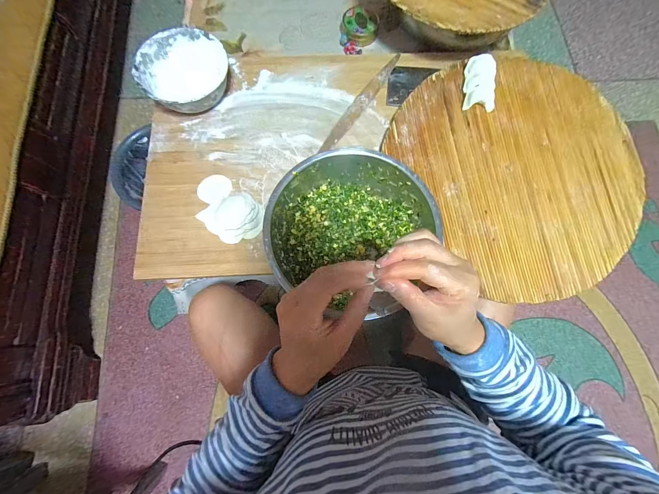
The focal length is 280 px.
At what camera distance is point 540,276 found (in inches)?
18.52

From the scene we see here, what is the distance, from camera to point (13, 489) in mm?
767

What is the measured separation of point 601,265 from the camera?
47.6cm

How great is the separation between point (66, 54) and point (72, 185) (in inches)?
15.66

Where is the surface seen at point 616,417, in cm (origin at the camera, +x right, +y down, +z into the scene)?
(89.6, 53.1, 87.8)

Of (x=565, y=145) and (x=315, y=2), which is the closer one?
(x=565, y=145)

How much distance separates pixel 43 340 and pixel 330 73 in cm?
95.5

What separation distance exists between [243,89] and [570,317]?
120.8 cm

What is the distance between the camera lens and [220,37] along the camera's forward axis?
2.014ft

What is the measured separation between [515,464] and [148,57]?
76.5 cm

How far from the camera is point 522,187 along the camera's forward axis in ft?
1.636

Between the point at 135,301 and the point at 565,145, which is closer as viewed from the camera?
the point at 565,145

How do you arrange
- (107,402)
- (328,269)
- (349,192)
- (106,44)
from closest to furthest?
1. (328,269)
2. (349,192)
3. (107,402)
4. (106,44)

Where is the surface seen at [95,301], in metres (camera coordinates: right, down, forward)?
(-0.764, 0.178, 0.921)

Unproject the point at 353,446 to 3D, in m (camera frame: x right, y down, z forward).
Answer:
(0.021, 0.172, 0.242)

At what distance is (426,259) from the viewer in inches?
9.77

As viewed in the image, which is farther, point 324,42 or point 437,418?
point 324,42

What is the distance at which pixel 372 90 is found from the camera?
54.6 cm

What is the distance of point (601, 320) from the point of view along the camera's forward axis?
3.123ft

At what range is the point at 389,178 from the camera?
448 mm

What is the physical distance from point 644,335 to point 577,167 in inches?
34.39

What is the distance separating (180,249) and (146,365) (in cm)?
64.3

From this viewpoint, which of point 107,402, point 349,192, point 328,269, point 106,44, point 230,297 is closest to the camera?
point 328,269
